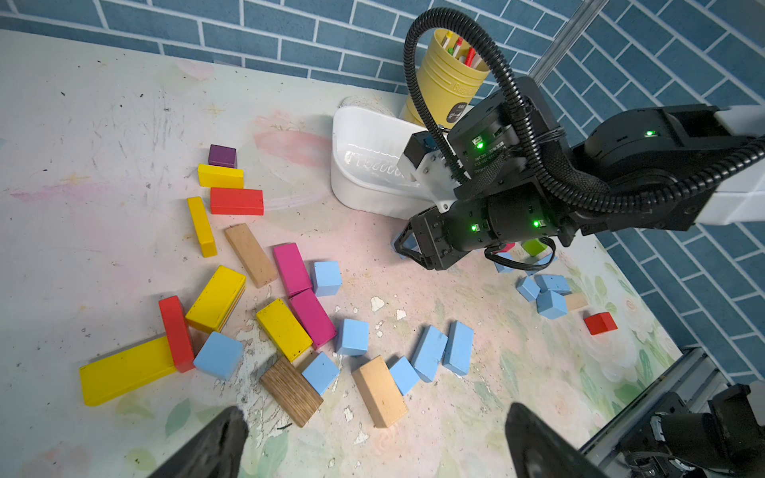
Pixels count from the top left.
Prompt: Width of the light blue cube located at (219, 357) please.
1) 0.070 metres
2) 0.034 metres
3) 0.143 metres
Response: 2)

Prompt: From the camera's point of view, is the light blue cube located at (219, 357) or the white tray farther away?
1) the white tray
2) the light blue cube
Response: 1)

